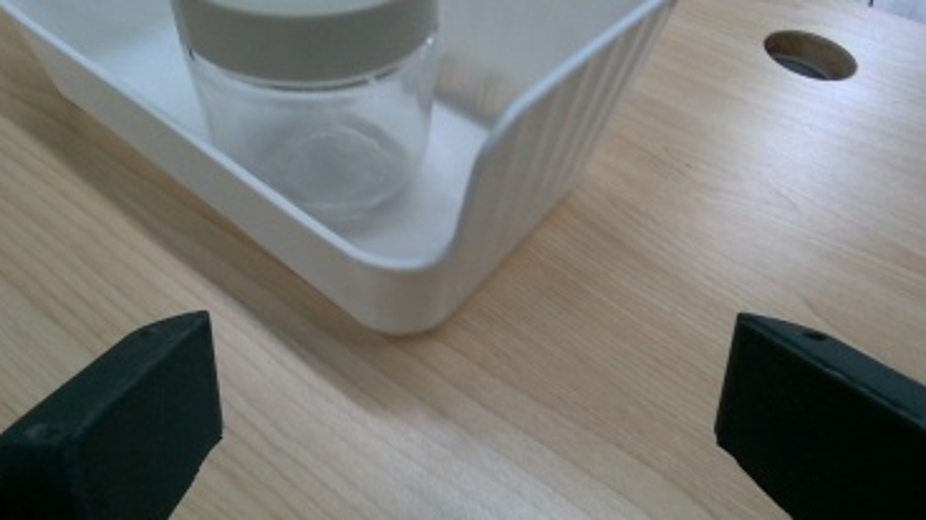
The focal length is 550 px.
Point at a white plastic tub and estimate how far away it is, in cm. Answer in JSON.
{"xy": [538, 56], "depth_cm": 22.3}
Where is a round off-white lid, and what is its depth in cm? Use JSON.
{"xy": [278, 41], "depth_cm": 13.8}
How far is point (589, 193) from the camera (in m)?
0.233
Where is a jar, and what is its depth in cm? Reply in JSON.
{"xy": [314, 69], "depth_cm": 14.4}
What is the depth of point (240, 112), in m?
0.163
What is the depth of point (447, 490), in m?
0.160
